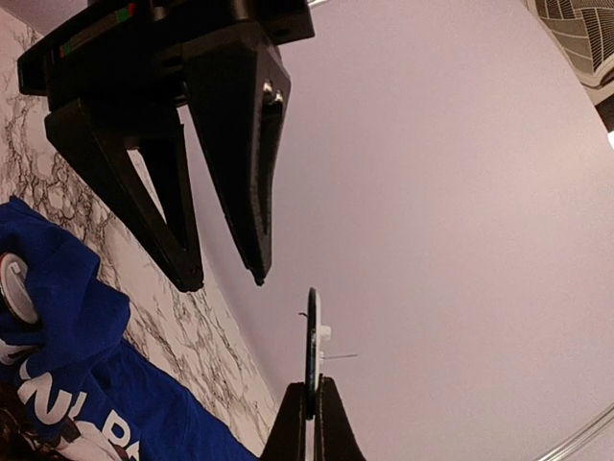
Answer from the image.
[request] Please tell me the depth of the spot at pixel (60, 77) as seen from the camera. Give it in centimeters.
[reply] Depth: 7.4 cm.
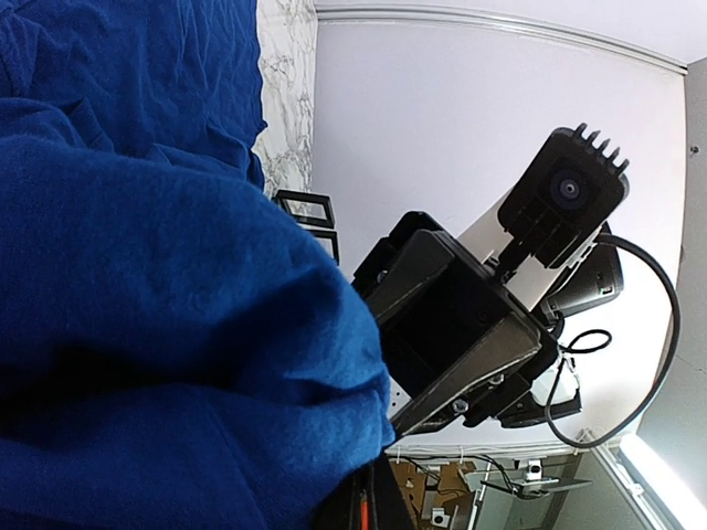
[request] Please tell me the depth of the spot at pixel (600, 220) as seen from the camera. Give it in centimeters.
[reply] Depth: 11.9 cm.
